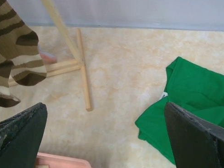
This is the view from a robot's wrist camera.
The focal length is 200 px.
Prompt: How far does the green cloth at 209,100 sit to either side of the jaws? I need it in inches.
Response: right by 9.2 inches

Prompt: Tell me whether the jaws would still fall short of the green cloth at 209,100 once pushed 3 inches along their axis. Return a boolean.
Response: true

